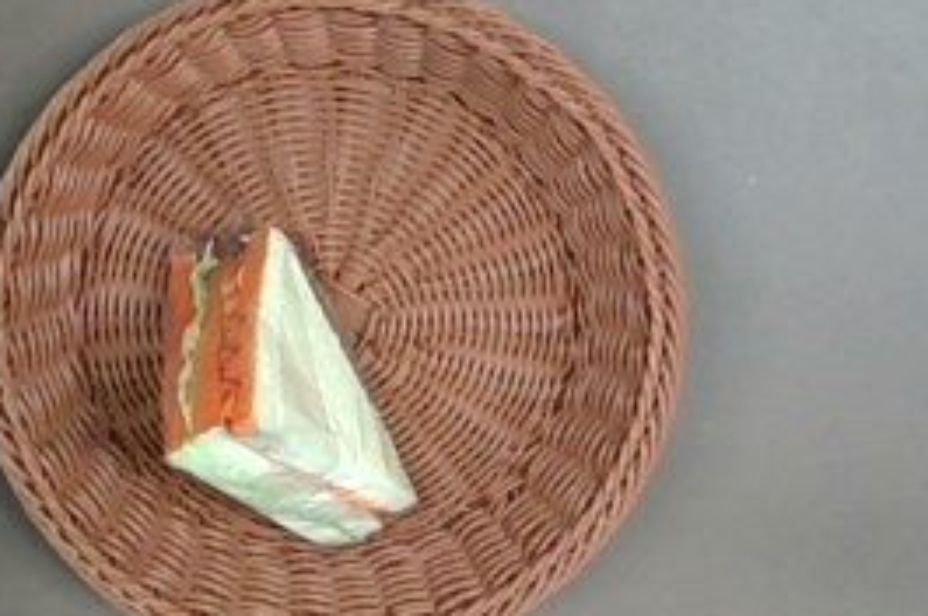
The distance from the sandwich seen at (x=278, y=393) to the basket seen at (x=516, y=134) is 164 millimetres.
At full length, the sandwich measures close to 138 millimetres.
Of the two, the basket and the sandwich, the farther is the basket.
